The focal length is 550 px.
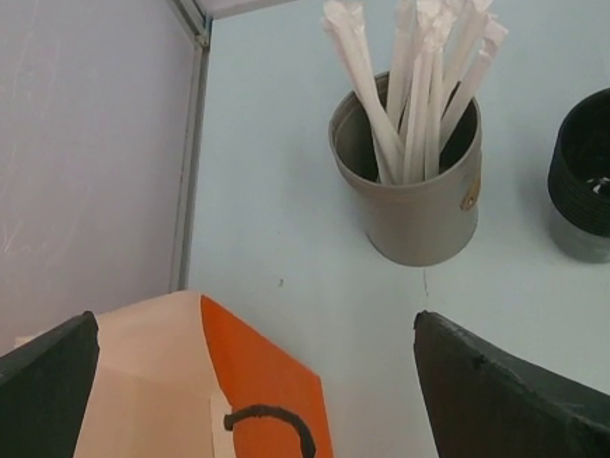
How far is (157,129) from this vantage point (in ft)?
2.08

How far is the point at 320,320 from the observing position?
1.697 ft

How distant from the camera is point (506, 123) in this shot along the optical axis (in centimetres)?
55.1

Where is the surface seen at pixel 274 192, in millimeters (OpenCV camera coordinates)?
(-34, -39, 589)

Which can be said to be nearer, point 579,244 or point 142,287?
point 579,244

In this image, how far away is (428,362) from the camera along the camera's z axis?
0.14m

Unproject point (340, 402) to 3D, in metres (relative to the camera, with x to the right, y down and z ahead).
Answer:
(0.030, 0.154, 0.482)

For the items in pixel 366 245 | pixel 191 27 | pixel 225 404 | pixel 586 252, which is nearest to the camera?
pixel 225 404

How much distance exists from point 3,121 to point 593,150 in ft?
1.47

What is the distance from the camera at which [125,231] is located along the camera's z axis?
0.55 m

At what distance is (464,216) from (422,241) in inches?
1.53

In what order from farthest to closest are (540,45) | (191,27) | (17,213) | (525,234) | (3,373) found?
(191,27)
(540,45)
(525,234)
(17,213)
(3,373)

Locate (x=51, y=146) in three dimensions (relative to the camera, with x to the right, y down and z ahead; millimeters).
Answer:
(-218, -71, 456)

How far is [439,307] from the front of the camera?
494 mm

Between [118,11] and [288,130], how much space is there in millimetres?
222

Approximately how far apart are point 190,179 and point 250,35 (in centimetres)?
20.3

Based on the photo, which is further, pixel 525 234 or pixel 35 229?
pixel 525 234

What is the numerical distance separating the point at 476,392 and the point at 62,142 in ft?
1.48

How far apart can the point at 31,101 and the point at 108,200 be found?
0.401 feet

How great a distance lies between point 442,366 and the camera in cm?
12.8

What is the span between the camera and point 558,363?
1.482 ft

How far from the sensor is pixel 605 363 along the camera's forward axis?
1.456ft

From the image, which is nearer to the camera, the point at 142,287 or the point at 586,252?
the point at 586,252
